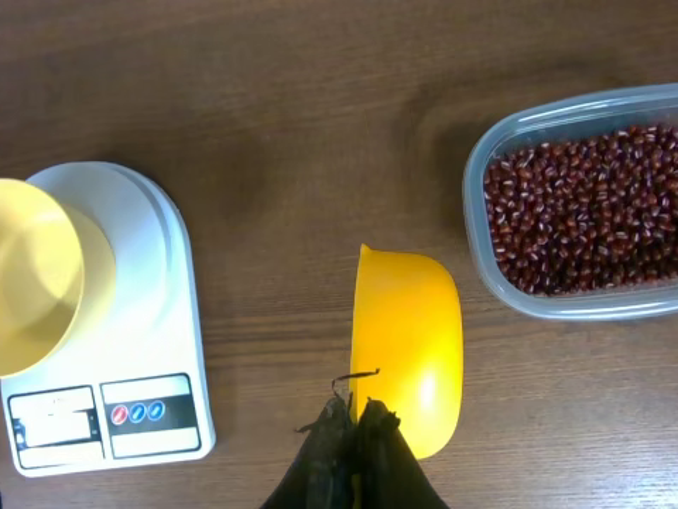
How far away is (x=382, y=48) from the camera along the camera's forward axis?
1.134 ft

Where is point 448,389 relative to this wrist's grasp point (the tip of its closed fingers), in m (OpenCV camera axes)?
(0.024, 0.000, 0.022)

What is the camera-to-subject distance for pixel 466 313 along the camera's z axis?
316 mm

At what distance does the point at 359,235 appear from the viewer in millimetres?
334

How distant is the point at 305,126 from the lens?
1.147 feet

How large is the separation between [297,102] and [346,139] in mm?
49

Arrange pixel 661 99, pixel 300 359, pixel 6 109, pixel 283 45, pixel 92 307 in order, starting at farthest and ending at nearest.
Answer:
pixel 6 109
pixel 283 45
pixel 300 359
pixel 92 307
pixel 661 99

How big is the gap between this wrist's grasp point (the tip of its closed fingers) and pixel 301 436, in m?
0.254

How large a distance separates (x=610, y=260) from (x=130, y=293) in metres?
0.309

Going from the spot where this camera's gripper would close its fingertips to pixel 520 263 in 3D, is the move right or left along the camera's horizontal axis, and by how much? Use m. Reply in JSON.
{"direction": "right", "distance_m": 0.104}

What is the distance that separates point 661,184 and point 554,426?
169 millimetres

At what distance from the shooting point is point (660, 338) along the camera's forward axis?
0.293 metres

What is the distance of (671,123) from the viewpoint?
258mm

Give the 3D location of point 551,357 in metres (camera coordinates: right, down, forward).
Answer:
(0.145, 0.070, 0.304)

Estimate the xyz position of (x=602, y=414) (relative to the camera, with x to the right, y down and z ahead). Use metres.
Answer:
(0.176, 0.107, 0.296)

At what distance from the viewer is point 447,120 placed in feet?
1.088

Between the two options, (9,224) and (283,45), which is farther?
(283,45)

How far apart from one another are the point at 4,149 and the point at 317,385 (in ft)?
1.069

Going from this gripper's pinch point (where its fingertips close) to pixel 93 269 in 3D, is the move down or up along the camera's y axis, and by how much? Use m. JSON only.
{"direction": "up", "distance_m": 0.026}

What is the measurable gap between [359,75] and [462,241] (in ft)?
0.483

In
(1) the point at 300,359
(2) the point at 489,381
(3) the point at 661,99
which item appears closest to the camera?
(3) the point at 661,99

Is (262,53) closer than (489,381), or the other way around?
(489,381)

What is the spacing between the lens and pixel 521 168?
27.1 centimetres

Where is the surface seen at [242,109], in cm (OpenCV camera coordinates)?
(-7.5, -11.3, 36.0)

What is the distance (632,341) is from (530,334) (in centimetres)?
6.6

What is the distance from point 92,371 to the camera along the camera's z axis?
334 millimetres
